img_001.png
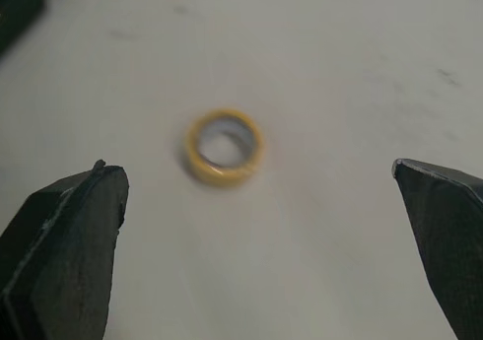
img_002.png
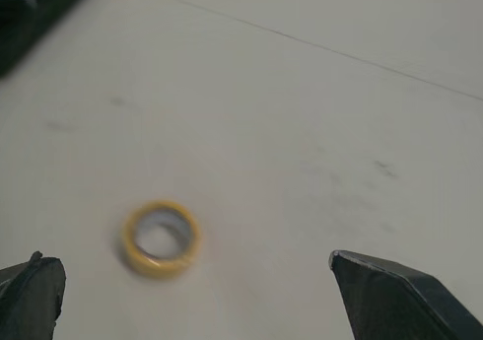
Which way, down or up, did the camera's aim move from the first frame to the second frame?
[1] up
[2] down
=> 1
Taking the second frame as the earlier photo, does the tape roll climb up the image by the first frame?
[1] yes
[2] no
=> 1
